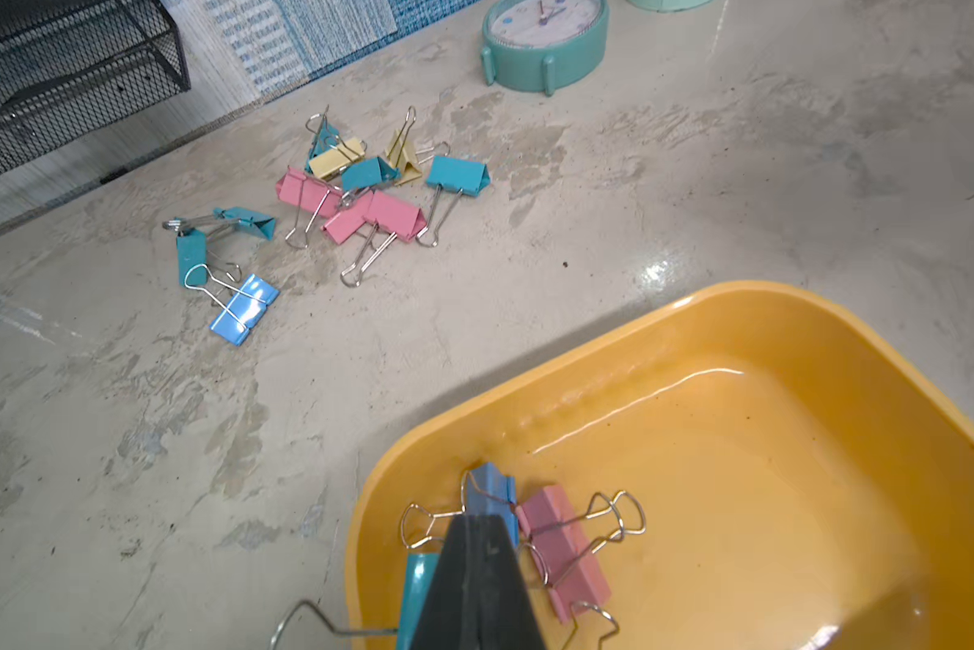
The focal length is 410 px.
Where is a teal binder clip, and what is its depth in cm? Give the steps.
Pixel: (257, 223)
Edges: (216, 208), (274, 229)
Apparent size = √((274 - 216)² + (229 - 208)²) = 62 px
True size ≈ 5.4 cm
Distance = focal length · true size / apparent size = 410 · 5.4 / 62 = 35.7 cm
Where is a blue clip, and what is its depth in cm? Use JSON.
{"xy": [371, 172], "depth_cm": 34.6}
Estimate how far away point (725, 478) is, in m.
0.21
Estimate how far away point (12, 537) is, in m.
0.28
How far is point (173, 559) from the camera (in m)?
0.25
